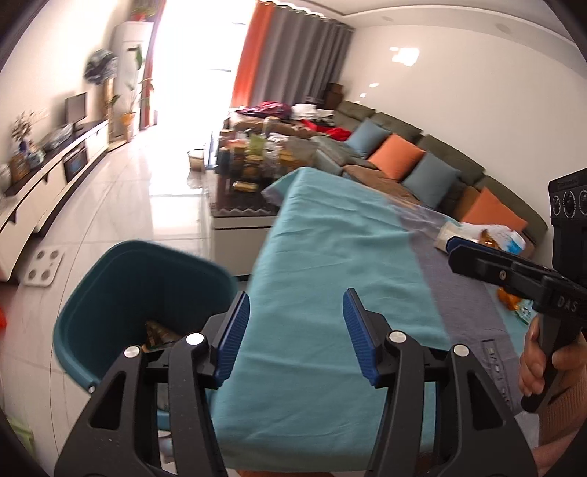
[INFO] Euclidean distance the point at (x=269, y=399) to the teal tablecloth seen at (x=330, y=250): 0.17 m.
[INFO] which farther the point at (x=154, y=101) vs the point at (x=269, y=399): The point at (x=154, y=101).
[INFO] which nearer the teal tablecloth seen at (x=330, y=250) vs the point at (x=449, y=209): The teal tablecloth seen at (x=330, y=250).
